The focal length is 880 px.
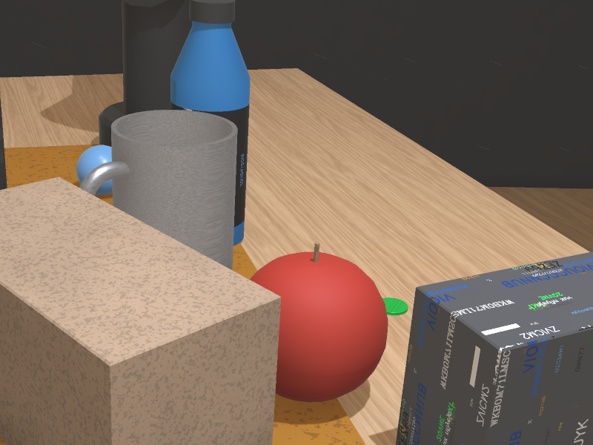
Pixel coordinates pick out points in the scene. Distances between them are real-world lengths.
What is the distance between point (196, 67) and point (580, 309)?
0.305 m

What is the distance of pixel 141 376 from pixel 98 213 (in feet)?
0.447

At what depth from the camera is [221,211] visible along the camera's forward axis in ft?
1.752

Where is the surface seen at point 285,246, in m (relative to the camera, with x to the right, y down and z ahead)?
(-0.008, 0.018, 0.640)

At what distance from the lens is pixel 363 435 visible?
437 mm

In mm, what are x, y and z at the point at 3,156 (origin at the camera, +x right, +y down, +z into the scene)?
(-217, -49, 649)

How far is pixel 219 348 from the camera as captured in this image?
0.357 m

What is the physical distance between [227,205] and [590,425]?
0.249 metres

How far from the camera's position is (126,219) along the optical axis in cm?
43.9

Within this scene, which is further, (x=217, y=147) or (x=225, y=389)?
(x=217, y=147)

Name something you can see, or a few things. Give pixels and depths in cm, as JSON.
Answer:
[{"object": "coin", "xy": [395, 306], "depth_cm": 56.1}]

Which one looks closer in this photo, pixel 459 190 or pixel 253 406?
pixel 253 406

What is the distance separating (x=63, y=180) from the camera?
1.586 feet

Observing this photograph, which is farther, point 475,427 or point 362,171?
point 362,171

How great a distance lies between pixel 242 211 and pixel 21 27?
7.815 feet

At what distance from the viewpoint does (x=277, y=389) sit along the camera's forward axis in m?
0.436

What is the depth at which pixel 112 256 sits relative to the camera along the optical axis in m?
0.400

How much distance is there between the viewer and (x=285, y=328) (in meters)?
0.418
